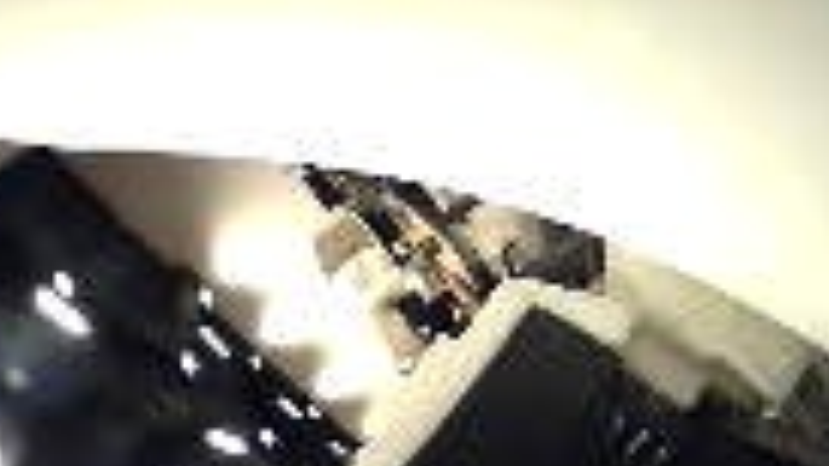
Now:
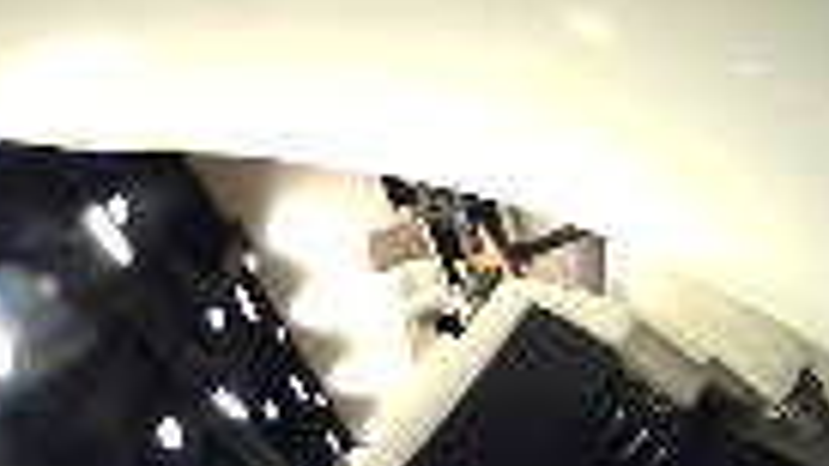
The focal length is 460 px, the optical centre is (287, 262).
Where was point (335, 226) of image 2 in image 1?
[280, 240]
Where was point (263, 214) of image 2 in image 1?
[207, 250]
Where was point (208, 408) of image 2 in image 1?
[206, 449]
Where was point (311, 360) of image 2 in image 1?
[293, 376]
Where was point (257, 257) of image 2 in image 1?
[212, 292]
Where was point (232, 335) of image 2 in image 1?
[208, 375]
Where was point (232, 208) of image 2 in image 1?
[175, 255]
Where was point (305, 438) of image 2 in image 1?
[308, 451]
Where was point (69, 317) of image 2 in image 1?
[45, 400]
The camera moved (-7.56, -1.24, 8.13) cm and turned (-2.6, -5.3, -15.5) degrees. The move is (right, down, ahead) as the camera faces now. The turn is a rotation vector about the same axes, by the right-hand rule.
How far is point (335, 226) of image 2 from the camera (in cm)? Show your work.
Same point in image 1: (280, 240)
Lens distortion: small
Corrected for the turn = (280, 240) rotated by (2.6, 5.3, 15.5) degrees = (331, 224)
Shift in x = 331 − 335 = -4 px, too small to triangulate
Depth by eye ≈ 602.8 cm
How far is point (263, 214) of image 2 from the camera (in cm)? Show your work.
Same point in image 1: (207, 250)
Lens distortion: small
Corrected for the turn = (207, 250) rotated by (2.6, 5.3, 15.5) degrees = (258, 214)
Shift in x = 258 − 263 = -5 px, too small to triangulate
Depth by eye ≈ 621.3 cm
